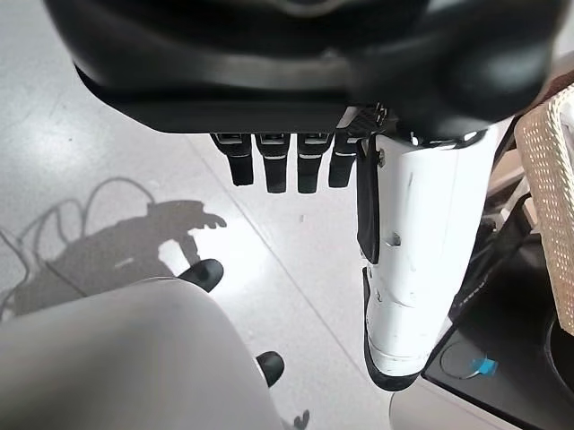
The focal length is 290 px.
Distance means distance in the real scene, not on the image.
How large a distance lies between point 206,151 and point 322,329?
0.466 m

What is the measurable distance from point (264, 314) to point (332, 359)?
0.685ft

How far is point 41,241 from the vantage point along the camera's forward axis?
49.4 centimetres

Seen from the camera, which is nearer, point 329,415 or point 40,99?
point 40,99

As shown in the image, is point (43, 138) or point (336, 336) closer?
point (43, 138)

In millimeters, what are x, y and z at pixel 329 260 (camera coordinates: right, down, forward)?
(81, 114, 670)

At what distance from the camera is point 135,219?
53.9cm

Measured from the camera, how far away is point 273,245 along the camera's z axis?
0.625m

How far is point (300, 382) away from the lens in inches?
26.12

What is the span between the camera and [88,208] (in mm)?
514

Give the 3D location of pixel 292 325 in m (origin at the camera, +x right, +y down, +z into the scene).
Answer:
(-0.003, 0.255, 0.650)

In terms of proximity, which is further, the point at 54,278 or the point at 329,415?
the point at 329,415

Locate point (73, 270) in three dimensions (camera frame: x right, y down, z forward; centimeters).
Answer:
(-38.2, 10.4, 51.1)

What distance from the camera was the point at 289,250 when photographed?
63.7 cm

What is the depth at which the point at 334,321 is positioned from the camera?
0.684 metres

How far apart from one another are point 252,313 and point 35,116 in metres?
0.522

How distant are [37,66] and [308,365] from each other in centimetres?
76.8

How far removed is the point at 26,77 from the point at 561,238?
0.946 m

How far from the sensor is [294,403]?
2.168 ft

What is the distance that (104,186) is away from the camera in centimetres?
52.1

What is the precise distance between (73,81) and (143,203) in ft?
0.765
